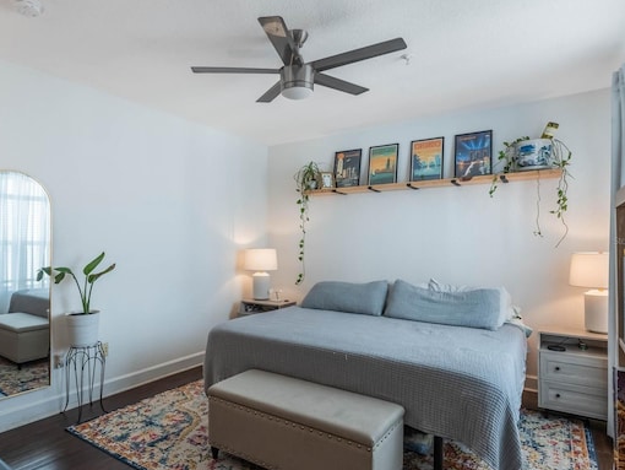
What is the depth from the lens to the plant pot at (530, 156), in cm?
340.2
